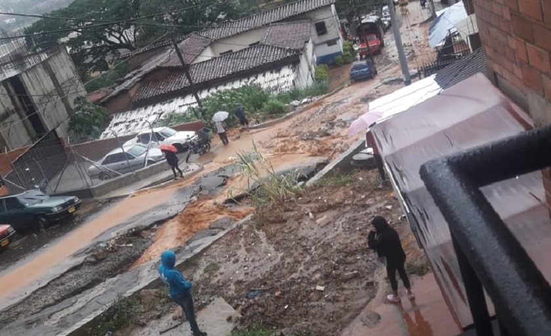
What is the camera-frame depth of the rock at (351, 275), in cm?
821.9
